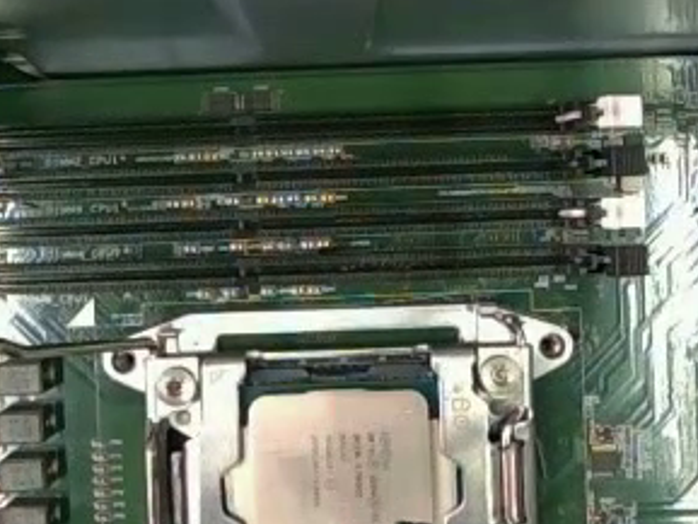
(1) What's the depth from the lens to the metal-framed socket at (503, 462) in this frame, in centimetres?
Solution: ~20.8 cm.
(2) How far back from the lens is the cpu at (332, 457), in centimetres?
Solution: ~20.6 cm.
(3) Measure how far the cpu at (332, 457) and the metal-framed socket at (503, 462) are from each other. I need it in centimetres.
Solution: ~3.7 cm.
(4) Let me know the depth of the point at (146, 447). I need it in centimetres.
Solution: ~21.2 cm.
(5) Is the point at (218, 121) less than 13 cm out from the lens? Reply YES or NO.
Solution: NO.
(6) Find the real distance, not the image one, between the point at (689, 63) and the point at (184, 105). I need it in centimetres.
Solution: ~11.2 cm.
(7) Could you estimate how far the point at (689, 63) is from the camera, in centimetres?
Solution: ~21.0 cm.
